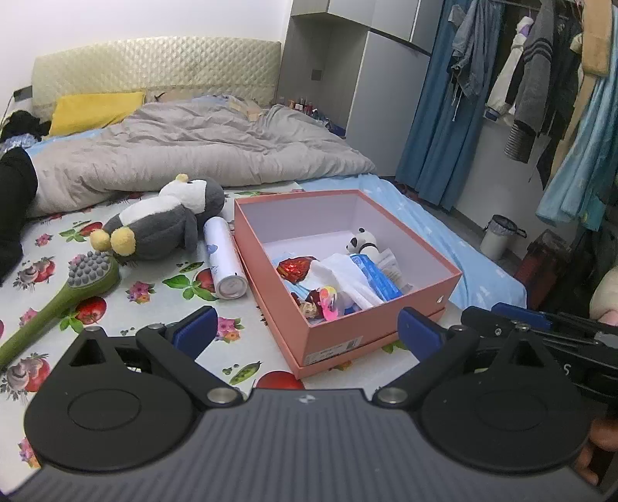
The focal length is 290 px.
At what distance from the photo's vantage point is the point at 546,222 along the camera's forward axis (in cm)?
96.9

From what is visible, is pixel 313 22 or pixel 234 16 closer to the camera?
pixel 234 16

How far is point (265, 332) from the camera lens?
1.514 feet

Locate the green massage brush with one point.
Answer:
(58, 305)

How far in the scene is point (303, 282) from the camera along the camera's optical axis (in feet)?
1.844

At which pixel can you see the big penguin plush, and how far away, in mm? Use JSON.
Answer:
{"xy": [162, 220], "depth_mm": 485}

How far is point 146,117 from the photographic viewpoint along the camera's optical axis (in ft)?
3.404

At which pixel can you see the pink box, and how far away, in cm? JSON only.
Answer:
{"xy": [386, 332], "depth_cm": 43.6}

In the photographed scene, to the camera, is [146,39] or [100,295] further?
[146,39]

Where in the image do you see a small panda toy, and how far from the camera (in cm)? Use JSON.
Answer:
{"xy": [362, 239], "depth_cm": 62.6}

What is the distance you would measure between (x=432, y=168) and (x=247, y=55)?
174.9 cm

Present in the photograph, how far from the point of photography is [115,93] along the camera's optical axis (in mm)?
1415

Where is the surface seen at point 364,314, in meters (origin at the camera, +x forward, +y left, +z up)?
(0.368, -0.074, -0.093)

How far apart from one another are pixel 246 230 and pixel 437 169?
2205mm

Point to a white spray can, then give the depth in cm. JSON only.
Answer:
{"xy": [226, 263], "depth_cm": 50.6}

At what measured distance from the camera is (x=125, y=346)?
0.075 metres

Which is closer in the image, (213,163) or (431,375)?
(431,375)

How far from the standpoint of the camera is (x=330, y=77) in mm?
2060

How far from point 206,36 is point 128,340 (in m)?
2.167

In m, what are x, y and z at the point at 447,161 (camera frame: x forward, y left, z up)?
(2.159, -1.159, 0.690)

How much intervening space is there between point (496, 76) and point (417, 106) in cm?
88.5

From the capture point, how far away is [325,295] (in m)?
0.484

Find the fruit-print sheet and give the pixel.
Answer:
(43,371)
